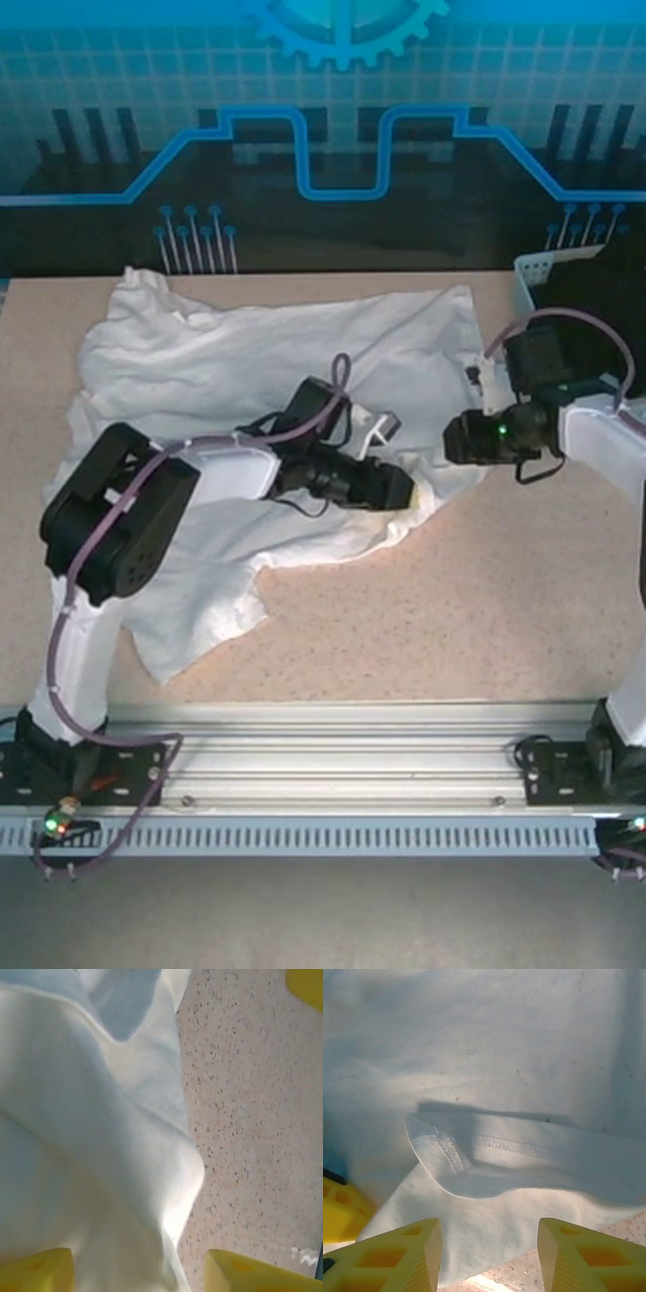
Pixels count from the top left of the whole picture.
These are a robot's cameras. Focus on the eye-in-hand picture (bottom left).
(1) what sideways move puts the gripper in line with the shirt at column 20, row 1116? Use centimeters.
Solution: It's 4 centimeters to the left.
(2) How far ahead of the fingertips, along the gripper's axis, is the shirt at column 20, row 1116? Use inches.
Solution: About 1 inch, forward only.
